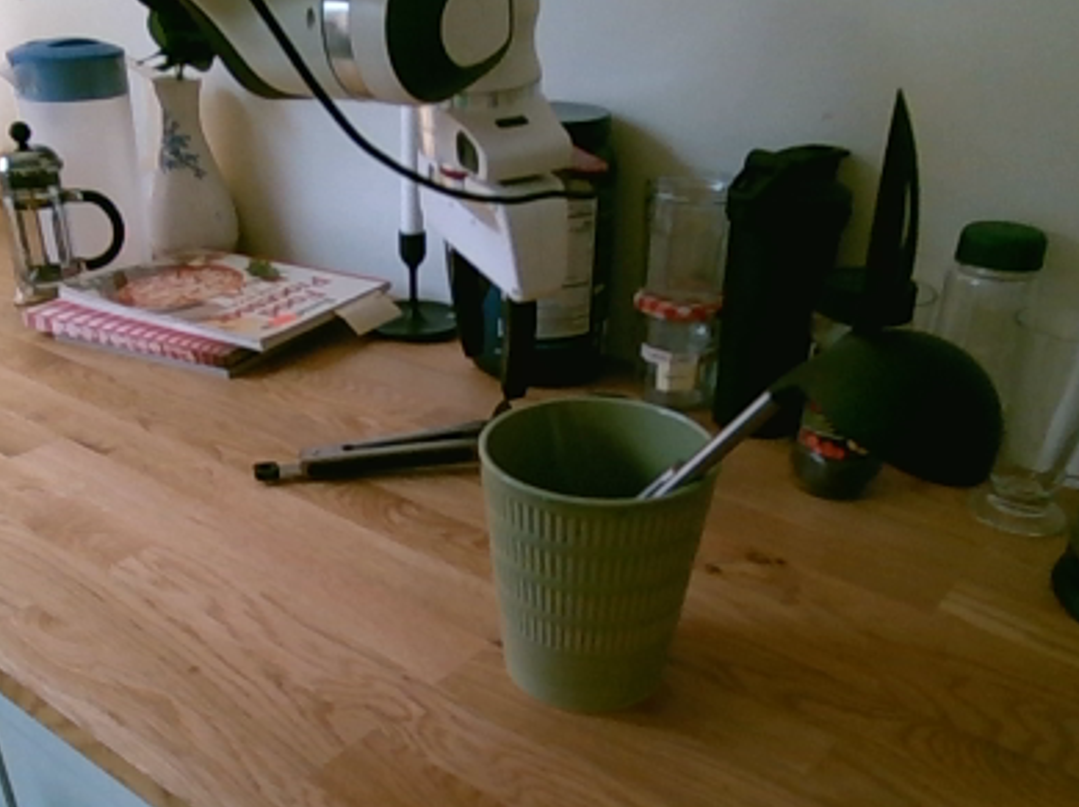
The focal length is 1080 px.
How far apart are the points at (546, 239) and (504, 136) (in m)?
0.068
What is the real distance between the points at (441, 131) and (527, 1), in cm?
9.4
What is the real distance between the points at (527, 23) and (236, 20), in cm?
18.3
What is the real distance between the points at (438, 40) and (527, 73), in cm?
11.5
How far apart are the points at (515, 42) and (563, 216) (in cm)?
11.3
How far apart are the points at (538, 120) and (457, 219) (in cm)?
10.9
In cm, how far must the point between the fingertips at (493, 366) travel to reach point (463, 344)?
4.1
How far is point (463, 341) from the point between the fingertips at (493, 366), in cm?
4.2
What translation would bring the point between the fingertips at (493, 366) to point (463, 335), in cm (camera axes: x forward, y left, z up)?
2.1, 2.4, 2.8
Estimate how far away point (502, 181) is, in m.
0.694
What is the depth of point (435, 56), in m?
0.610
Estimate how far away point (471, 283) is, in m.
0.854
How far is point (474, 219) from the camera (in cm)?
75.6
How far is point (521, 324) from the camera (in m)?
0.778
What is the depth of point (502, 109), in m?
0.703
